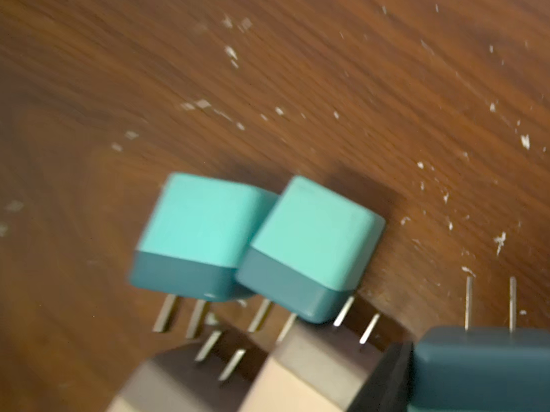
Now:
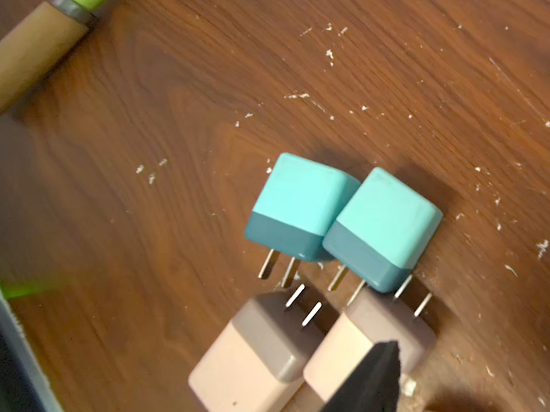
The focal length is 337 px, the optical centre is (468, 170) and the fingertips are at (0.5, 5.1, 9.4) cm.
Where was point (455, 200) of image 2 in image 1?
[397, 203]
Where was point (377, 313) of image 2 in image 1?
[313, 349]
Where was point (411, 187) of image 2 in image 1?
[344, 194]
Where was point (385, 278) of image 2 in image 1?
[319, 305]
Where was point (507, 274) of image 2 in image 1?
[465, 277]
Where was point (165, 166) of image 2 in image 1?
[19, 210]
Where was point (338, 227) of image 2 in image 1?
[254, 255]
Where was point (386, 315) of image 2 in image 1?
[325, 350]
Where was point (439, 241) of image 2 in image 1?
[384, 252]
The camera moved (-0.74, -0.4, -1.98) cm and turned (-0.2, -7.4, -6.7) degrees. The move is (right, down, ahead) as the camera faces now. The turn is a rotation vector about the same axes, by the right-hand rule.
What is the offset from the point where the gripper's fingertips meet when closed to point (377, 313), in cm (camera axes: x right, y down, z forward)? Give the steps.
In image 1: (313, 349)
Lens distortion: small
Corrected for the turn = (313, 349) rotated by (0.2, 7.4, 6.7) degrees = (345, 322)
Parallax in x = 345 − 377 = -32 px
Pixels from centre = 345 − 468 = -123 px
Depth = (focal length × move right − pixels from centre × move ahead) ÷ parallax = (337 × (-0.74) − (-123) × (-1.98)) ÷ (-32) = (-249.38 − 243.54) ÷ (-32) = -492.92 ÷ (-32) = 15.4 cm
Right of the camera ≈ -4.2 cm
Down from the camera ≈ 6.1 cm
Offset = (right, down, depth) − fingertips = (-4.2, 6.1, 15.4) − (0.5, 5.1, 9.4) = (-4.7, 1.0, 6.0) cm
Between the fingers? no
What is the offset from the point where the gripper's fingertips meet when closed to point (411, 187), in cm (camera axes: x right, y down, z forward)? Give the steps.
In image 1: (344, 194)
Lens distortion: small
Corrected for the turn = (344, 194) rotated by (0.2, 7.4, 6.7) degrees = (390, 180)
Parallax in x = 390 − 411 = -21 px
Pixels from centre = 390 − 468 = -78 px
Depth = (focal length × move right − pixels from centre × move ahead) ÷ parallax = (337 × (-0.74) − (-78) × (-1.98)) ÷ (-21) = (-249.38 − 154.44) ÷ (-21) = -403.82 ÷ (-21) = 19.2 cm
Right of the camera = (x − centre x) × depth ÷ focal length = (411 − 468) × 19.2 ÷ 337 = -3.2 cm
Down from the camera = (y − centre y) × depth ÷ focal length = (187 − 170) × 19.2 ÷ 337 = 1.0 cm
Offset = (right, down, depth) − fingertips = (-3.2, 1.0, 19.2) − (0.5, 5.1, 9.4) = (-3.7, -4.1, 9.8) cm
Between the fingers? no
